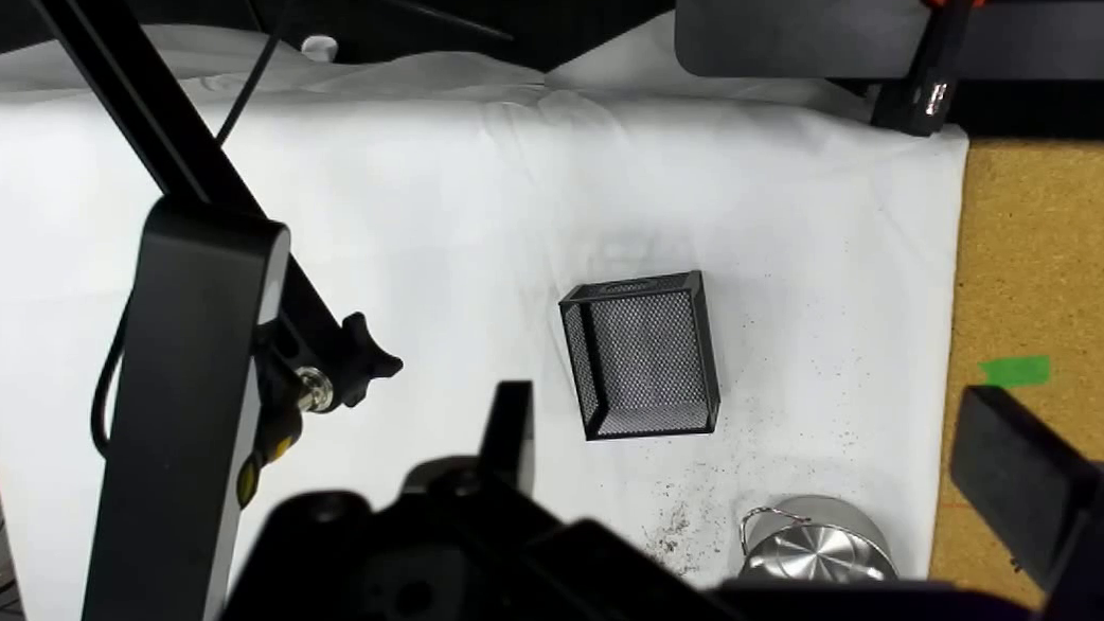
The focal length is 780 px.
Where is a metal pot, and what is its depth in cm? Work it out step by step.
Position in the image: (813, 538)
Edges: (741, 539), (885, 539)
Span in the image = 885 - 741 = 144 px
True span: about 11.4 cm
Depth = focal length * true span / span in the image = 780 * 11.4 / 144 = 61.8 cm
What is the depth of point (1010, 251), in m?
0.556
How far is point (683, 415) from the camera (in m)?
0.623
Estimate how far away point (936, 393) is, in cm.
59.4
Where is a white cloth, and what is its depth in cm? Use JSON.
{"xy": [479, 183], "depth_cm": 63.7}
